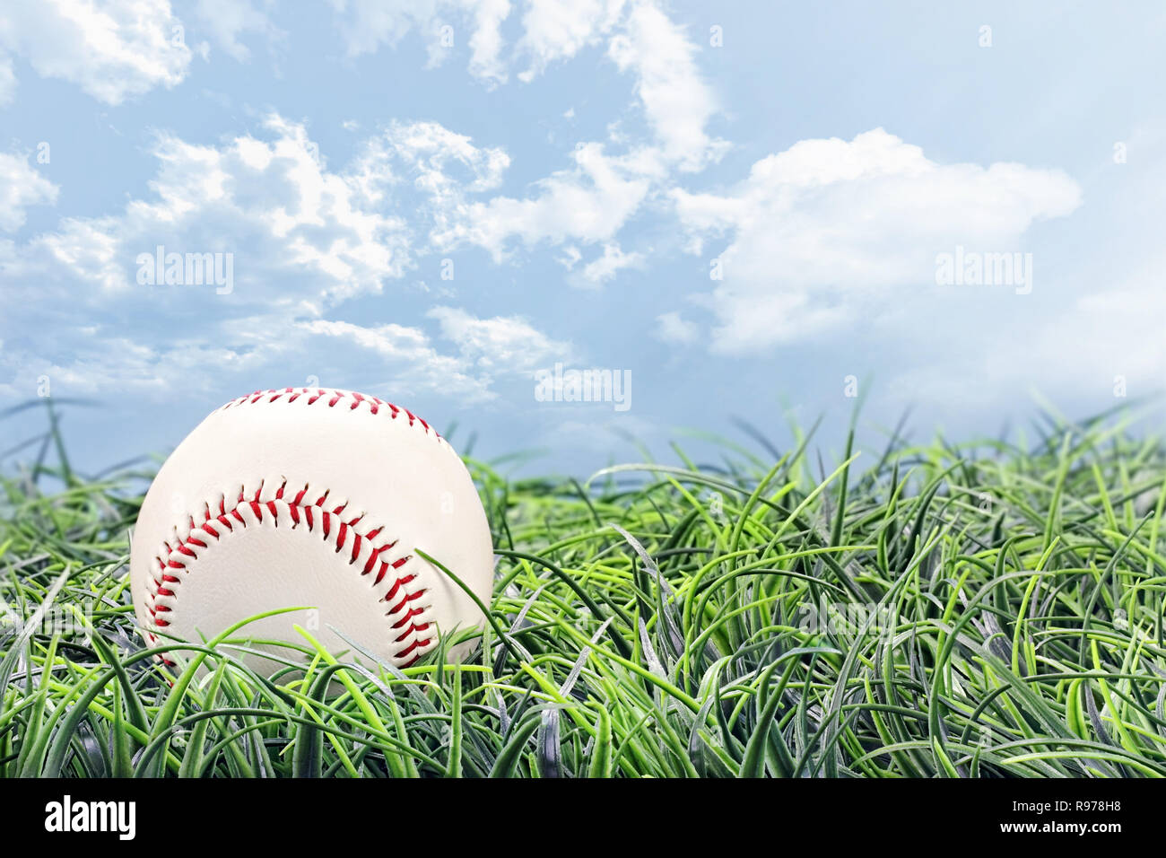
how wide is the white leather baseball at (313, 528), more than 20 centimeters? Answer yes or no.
No
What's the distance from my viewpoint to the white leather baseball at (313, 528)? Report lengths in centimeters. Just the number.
27
